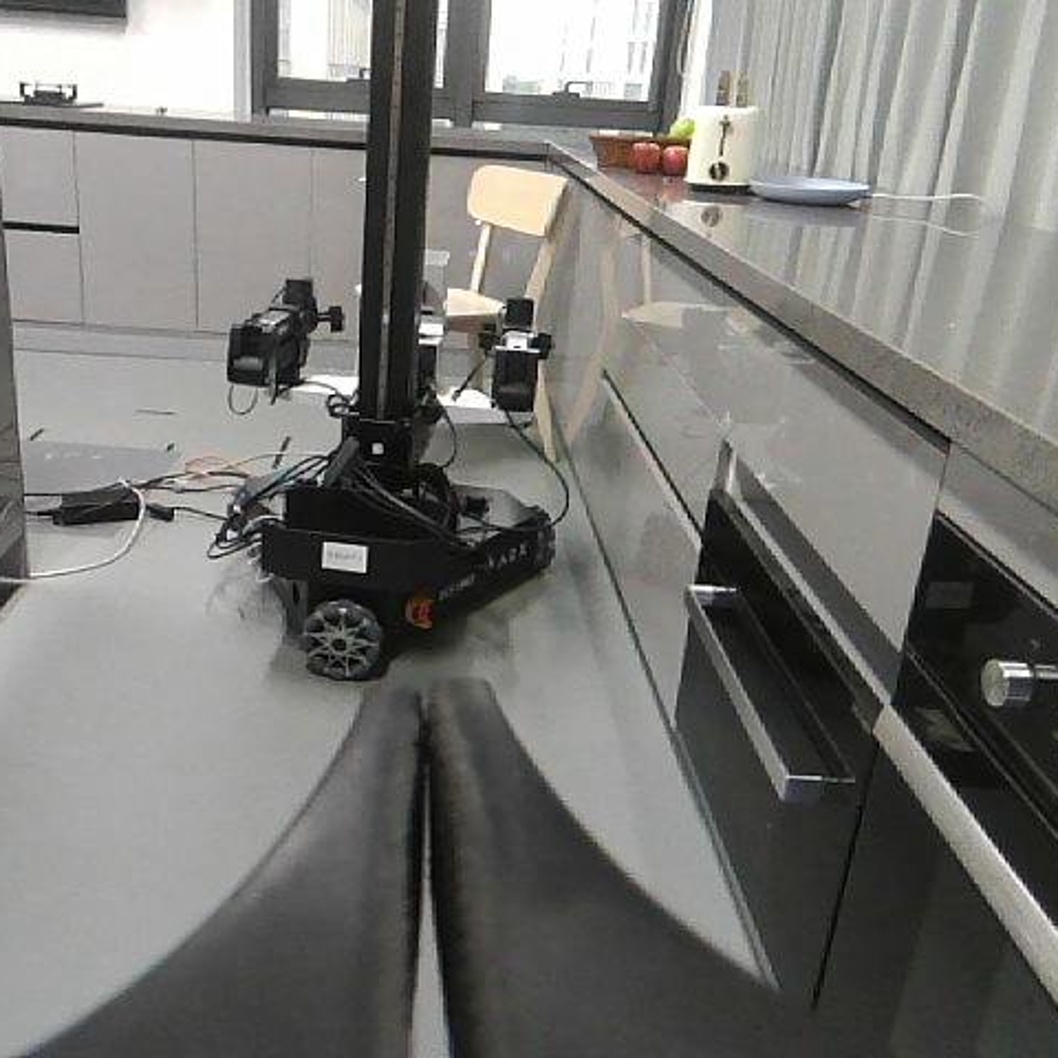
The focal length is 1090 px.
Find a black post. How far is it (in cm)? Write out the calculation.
Position in the image: (397, 247)
Edges: (366, 209), (423, 212)
Apparent size = √((423 - 366)² + (212 - 209)²) = 57 px
Physical size ≈ 10.7 cm
Distance from the camera = focal length · physical size / apparent size = 1090 · 10.7 / 57 = 204.6 cm
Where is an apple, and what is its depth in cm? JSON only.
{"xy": [642, 153], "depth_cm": 248.5}
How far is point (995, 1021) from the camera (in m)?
0.762
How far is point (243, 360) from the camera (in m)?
2.118
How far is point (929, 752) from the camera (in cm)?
84.6
